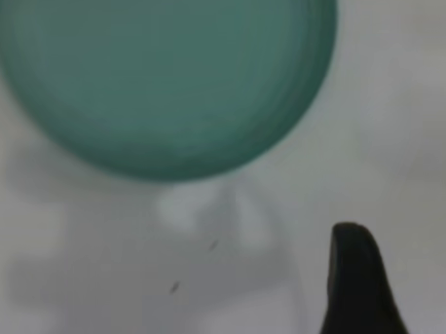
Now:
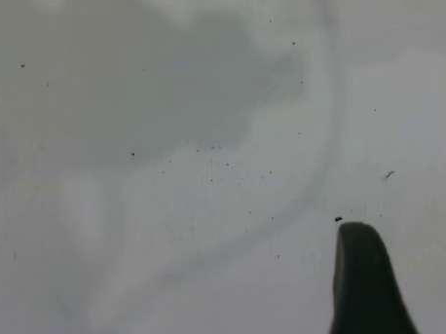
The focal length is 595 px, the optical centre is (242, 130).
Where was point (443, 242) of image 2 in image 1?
[284, 302]
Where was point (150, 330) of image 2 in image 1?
out of view
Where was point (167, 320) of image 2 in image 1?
out of view
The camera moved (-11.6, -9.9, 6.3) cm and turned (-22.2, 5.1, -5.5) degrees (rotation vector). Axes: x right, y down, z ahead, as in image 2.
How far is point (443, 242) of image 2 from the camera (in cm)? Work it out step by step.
Same point in image 1: (284, 302)
Lens distortion: small
Without the rotation = (284, 302) rotated by (22.2, -5.1, 5.5) degrees = (225, 67)
Shift in x = 225 − 443 = -218 px
Pixels from centre = 225 − 242 = -17 px
Depth = (focal length × move right − pixels from centre × move ahead) ÷ shift = (595 × (-11.6) − (-17) × 6.3) ÷ (-218) = (-6902 − (-107.1)) ÷ (-218) = -6794.9 ÷ (-218) = 31.2 cm
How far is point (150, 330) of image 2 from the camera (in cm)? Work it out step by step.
Same point in image 1: out of view, so can't triangulate
Depth ≈ 28.4 cm
